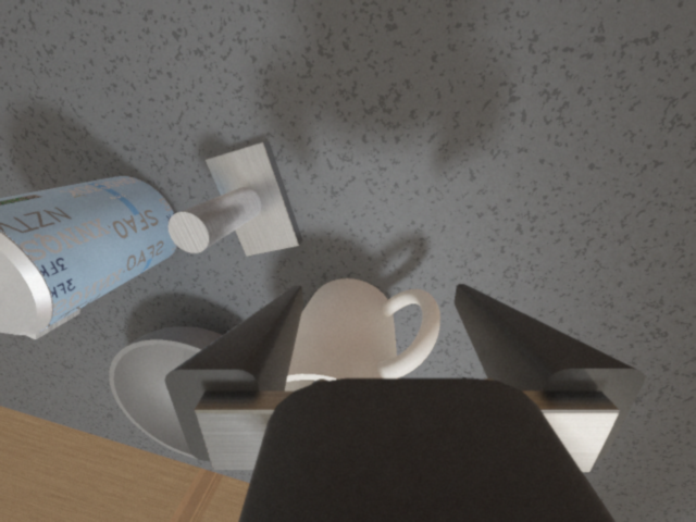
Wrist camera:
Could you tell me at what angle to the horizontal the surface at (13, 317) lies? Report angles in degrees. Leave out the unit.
0

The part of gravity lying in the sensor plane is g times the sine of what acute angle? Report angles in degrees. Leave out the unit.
26

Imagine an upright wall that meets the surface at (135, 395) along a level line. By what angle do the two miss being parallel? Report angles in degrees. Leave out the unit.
12

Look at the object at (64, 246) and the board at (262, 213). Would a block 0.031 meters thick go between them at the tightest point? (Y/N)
Y

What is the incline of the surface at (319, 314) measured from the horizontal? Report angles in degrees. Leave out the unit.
87

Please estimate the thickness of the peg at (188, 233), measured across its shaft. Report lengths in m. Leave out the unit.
0.023

